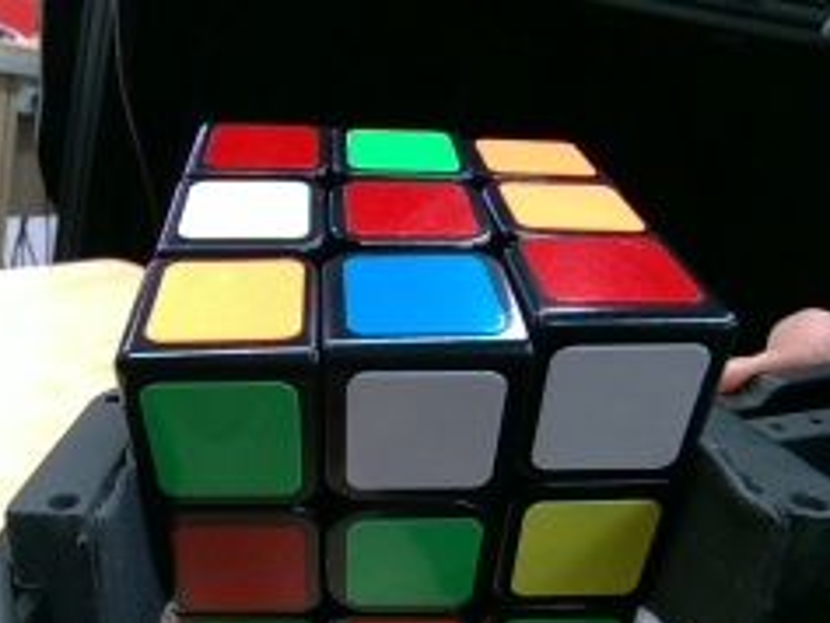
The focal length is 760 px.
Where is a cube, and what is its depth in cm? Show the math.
Position in the image: (422, 421)
Edges: (123, 402), (700, 418)
Span in pixels = sqrt((700 - 123)**2 + (418 - 402)**2) = 577 px
Physical span ~ 5.9 cm
Depth = focal length * physical span / span in pixels = 760 * 5.9 / 577 = 7.8 cm
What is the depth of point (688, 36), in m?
1.030
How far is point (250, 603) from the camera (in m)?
0.091
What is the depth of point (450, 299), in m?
0.077
